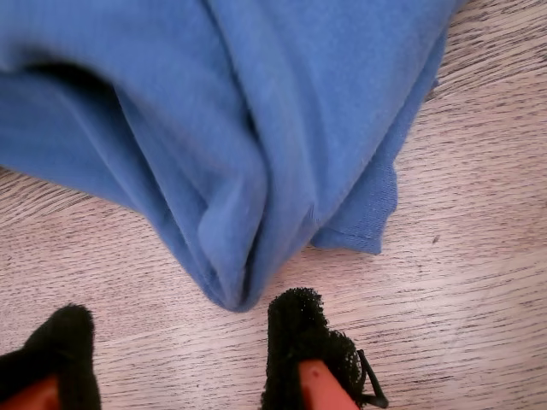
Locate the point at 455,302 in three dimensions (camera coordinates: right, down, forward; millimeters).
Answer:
(92, 44, 130)

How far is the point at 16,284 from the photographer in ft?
0.59

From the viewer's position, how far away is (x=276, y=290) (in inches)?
5.76

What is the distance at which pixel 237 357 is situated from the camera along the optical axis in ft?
0.49

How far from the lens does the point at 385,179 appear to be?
0.424ft

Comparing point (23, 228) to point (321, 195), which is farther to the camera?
point (23, 228)

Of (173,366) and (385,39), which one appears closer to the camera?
(385,39)

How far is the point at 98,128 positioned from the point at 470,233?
177 mm

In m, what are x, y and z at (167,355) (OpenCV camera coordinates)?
(-0.044, 0.081, 0.156)

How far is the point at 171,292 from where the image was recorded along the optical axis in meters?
0.16

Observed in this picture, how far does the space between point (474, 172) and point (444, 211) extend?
0.02 metres

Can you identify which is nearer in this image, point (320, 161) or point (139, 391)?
point (320, 161)

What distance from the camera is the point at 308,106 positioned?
114 mm

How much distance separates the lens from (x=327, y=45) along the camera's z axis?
4.46 inches

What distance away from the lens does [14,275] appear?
0.18 meters

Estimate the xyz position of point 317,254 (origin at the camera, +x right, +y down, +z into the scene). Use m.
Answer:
(0.034, 0.025, 0.143)

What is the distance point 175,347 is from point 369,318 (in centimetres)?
10.0

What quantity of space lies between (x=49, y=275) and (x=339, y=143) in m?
0.18

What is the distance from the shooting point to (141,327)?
161mm

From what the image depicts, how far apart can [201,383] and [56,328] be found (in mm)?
96
